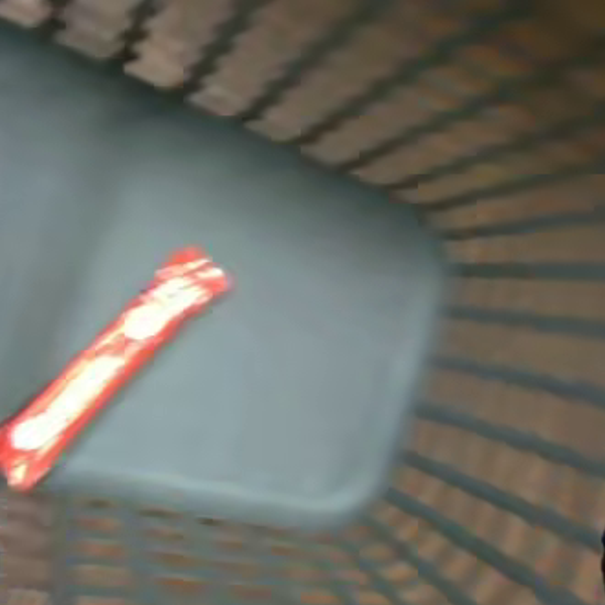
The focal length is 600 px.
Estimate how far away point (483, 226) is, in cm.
36.2
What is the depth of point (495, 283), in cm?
36.1
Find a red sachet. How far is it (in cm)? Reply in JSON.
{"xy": [30, 440], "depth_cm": 32.1}
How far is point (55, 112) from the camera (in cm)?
31.7
